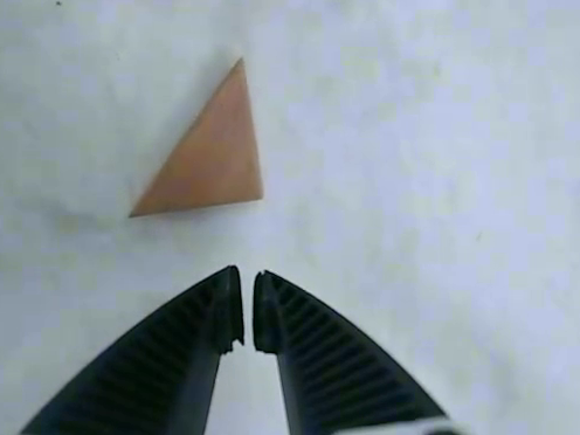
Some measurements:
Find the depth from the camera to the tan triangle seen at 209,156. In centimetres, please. 14.2 cm
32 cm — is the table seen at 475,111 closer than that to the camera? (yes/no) yes
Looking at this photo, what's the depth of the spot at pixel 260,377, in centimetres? 16.8 cm
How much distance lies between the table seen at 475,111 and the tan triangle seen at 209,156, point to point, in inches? 3.0 in
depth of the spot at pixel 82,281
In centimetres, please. 15.7 cm
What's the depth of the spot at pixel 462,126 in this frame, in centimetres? 15.3 cm
